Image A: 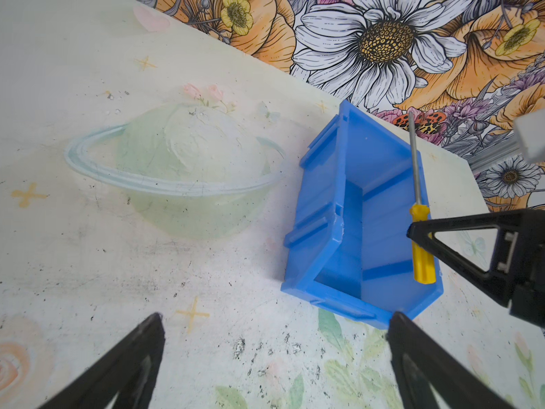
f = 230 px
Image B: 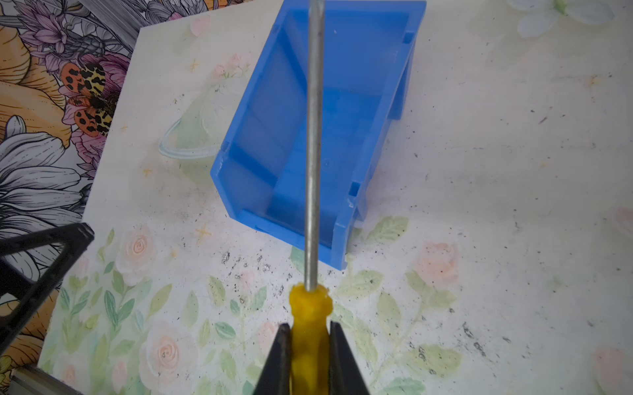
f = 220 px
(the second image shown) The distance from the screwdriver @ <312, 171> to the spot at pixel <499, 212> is 0.26 m.
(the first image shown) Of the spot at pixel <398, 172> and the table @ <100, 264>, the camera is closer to the table @ <100, 264>.
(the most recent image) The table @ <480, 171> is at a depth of 0.26 m.
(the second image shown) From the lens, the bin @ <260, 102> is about 0.25 m away.
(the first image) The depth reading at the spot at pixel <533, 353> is 0.48 m.
